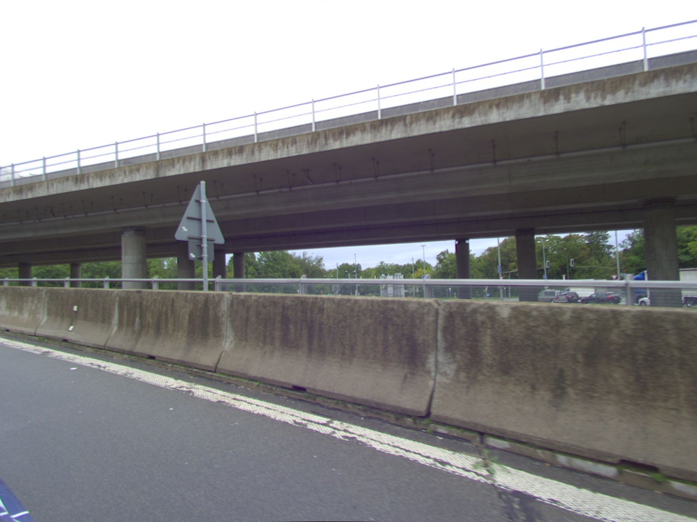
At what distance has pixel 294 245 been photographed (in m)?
35.7

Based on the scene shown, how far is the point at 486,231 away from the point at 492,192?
1493cm

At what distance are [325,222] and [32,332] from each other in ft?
59.9

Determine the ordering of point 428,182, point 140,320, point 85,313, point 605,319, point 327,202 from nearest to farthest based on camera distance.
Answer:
point 605,319 → point 140,320 → point 85,313 → point 428,182 → point 327,202

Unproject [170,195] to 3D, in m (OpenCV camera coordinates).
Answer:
(-8.03, -2.91, 19.35)

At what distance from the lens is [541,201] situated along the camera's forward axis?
21.8 m

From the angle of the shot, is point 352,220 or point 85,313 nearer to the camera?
point 85,313

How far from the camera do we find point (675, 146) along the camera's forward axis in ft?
40.8

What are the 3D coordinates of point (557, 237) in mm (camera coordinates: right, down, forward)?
(17038, -1895, 36210)

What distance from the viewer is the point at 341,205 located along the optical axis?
17765 millimetres

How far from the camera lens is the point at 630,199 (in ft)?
66.9

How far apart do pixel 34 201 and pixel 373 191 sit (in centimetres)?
1555

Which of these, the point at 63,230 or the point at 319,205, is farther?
the point at 63,230

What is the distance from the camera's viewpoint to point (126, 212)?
21794mm

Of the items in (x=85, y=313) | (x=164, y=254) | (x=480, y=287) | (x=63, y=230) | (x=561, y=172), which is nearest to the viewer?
(x=480, y=287)

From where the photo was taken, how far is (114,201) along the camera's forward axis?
65.9 feet

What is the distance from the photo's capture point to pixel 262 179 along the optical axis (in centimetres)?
1736

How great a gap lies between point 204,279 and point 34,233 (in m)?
23.3

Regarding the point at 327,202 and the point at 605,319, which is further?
the point at 327,202

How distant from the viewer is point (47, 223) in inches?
867

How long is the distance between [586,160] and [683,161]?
8.46ft

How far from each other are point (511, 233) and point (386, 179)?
695 inches

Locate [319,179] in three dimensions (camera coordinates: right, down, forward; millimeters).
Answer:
(-1144, -3202, 17420)
